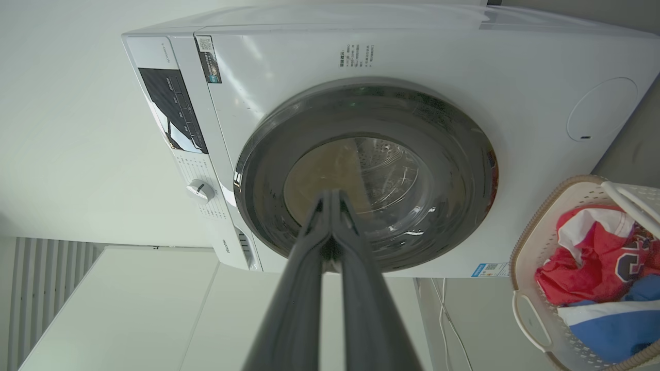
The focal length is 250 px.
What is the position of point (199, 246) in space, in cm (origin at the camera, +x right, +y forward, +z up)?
(-83.5, 163.4, -42.3)

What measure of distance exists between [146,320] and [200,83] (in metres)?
1.466

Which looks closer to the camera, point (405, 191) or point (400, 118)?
point (400, 118)

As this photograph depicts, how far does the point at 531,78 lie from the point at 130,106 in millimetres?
1309

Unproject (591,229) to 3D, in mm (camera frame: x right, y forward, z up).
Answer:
(452, 415, -82)

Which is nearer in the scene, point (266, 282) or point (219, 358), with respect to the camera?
point (219, 358)

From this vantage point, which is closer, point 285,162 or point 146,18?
point 285,162

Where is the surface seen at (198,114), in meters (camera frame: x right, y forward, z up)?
(-0.220, 0.430, 0.114)

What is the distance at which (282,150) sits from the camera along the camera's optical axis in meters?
0.424

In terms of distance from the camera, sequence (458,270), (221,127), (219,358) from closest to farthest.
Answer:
(221,127), (458,270), (219,358)

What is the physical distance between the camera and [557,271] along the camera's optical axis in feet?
1.456

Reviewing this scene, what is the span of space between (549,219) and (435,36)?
0.395 meters

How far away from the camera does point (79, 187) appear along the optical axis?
4.375 feet

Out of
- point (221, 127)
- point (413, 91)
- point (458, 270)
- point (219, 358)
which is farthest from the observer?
point (219, 358)

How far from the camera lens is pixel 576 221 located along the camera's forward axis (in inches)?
16.63

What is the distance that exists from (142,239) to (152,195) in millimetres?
473

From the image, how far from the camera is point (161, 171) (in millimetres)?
1237

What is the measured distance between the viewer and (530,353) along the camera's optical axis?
2.143ft

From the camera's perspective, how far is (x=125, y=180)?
4.215 feet

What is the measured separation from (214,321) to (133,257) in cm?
75.4

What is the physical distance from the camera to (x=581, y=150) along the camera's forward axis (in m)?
0.440

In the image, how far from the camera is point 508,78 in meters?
0.368

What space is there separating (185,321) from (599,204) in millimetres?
1642
